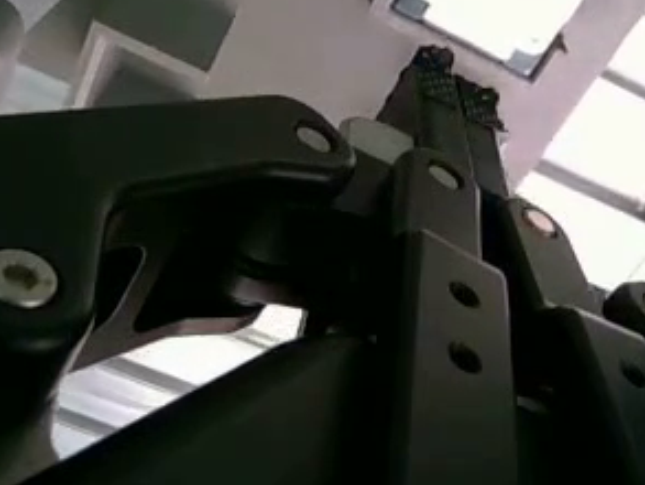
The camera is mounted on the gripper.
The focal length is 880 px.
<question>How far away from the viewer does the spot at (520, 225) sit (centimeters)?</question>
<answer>Around 12 centimeters.</answer>
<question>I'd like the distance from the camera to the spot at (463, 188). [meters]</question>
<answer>About 0.12 meters.</answer>
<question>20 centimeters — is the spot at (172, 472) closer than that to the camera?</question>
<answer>yep</answer>
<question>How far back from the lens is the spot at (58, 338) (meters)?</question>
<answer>Roughly 0.07 meters from the viewpoint.</answer>
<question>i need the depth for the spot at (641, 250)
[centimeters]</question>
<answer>Roughly 31 centimeters from the viewpoint.</answer>
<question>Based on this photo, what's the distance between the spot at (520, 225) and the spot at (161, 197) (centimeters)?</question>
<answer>About 5 centimeters.</answer>
